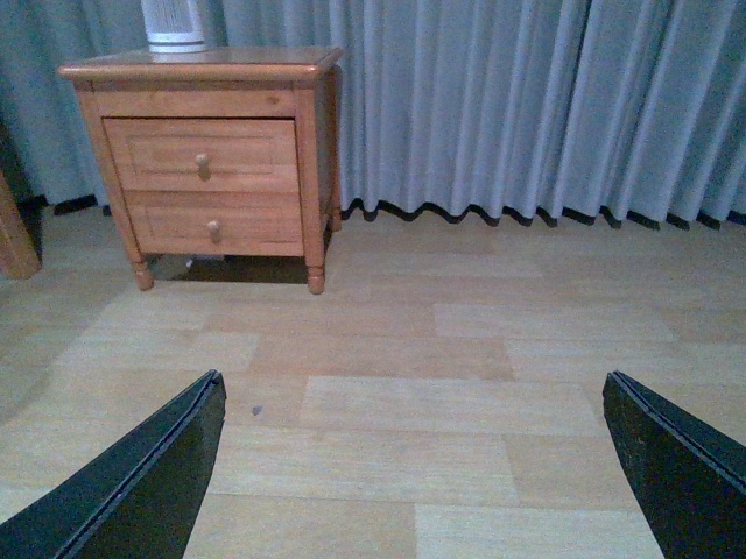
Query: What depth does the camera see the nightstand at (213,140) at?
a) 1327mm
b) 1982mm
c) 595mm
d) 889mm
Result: d
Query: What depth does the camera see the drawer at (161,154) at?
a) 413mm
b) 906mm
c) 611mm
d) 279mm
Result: b
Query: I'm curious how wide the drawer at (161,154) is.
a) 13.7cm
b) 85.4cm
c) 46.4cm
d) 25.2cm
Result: a
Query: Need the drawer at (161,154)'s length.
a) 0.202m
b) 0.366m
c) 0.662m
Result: b
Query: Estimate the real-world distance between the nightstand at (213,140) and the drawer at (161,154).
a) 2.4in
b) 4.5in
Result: b
